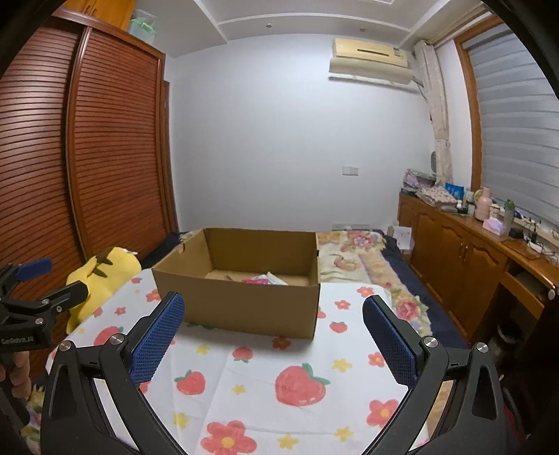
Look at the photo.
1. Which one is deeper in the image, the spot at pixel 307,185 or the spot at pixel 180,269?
the spot at pixel 307,185
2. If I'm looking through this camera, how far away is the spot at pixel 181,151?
Somewhere near 212.6 cm.
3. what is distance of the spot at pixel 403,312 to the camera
The camera is 70.7 cm from the spot at pixel 403,312.
